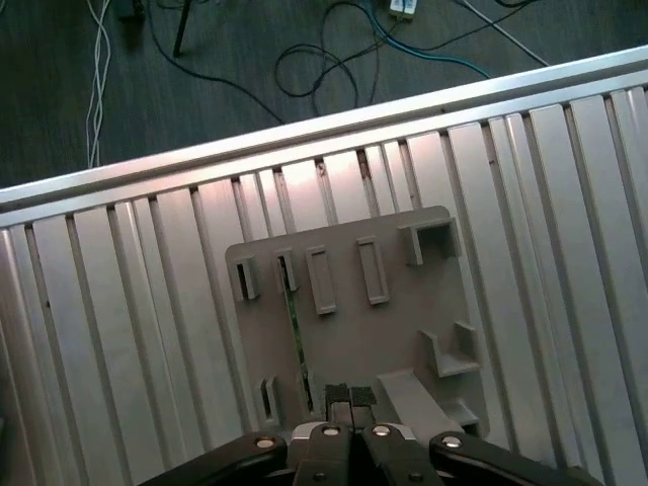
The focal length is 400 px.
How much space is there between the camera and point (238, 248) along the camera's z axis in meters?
0.36

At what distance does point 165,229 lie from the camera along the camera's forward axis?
373 millimetres

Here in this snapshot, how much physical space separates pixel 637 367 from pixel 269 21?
124.2cm

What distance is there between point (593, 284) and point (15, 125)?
1528 millimetres

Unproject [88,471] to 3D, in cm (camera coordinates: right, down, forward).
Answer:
(-21.8, 20.7, 36.9)

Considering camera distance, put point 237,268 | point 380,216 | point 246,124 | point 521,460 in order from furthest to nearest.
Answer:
point 246,124 → point 380,216 → point 237,268 → point 521,460

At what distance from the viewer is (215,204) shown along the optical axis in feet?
1.22

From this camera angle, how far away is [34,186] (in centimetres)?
37.0

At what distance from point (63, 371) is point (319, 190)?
0.959 feet

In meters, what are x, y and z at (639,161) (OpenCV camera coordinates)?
(0.296, -0.082, 0.371)

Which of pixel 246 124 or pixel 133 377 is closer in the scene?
pixel 133 377

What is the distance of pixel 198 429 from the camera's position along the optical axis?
1.211ft

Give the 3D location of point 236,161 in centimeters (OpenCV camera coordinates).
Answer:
(-8.0, -8.1, 37.2)

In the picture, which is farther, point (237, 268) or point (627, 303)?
point (627, 303)

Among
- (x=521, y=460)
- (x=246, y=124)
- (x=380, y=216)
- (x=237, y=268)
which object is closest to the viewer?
(x=521, y=460)

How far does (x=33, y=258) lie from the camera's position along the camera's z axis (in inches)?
14.77

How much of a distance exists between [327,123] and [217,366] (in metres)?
0.25

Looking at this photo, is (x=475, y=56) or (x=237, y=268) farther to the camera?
(x=475, y=56)

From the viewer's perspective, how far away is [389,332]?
1.189 ft

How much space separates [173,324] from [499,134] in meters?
0.35

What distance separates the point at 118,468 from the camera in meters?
0.37

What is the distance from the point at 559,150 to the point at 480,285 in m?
0.15

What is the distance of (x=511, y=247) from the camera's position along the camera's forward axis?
0.37 m
